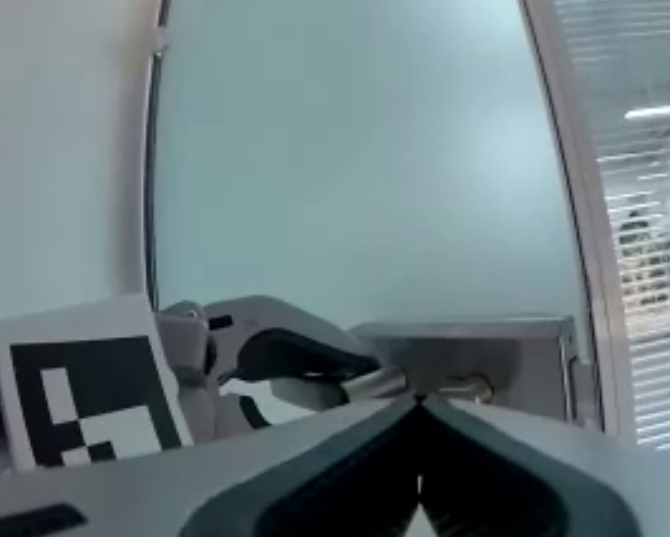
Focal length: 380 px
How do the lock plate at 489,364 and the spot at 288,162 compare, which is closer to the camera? the lock plate at 489,364
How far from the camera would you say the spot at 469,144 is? 25.2 inches
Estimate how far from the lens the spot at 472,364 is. 8.2 inches
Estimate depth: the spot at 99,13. 31.0 inches
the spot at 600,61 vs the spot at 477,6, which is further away the spot at 477,6
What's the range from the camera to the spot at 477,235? 25.1 inches
